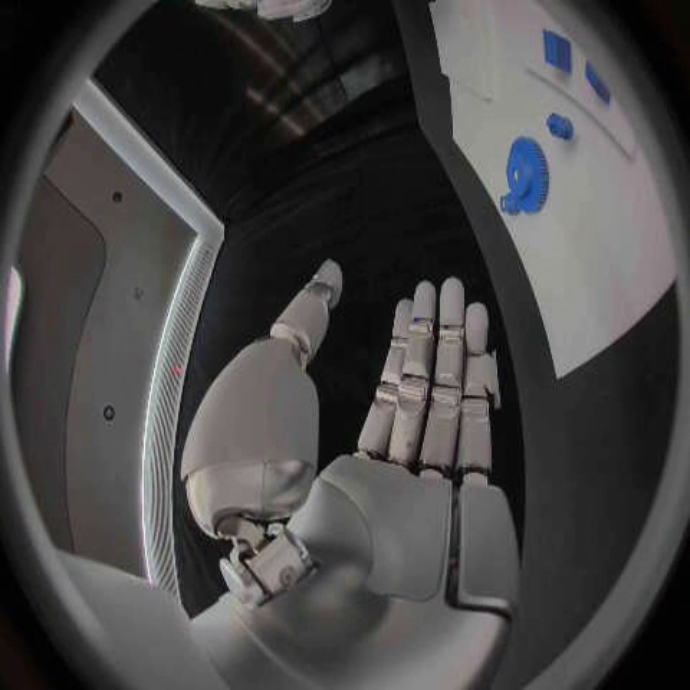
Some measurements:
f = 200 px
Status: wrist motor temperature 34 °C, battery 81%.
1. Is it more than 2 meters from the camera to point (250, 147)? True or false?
false
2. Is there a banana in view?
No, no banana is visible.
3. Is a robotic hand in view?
Yes, a grey robotic hand is in view.
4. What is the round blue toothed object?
Gear
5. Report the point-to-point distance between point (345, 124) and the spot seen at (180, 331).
About 1.669 meters, straight-line.
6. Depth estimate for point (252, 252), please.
Around 1.143 meters.
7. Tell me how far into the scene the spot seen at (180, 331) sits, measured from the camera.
It's about 1.153 meters away.
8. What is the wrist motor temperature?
It's 34 °C.
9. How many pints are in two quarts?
There are four pints in two quarts.
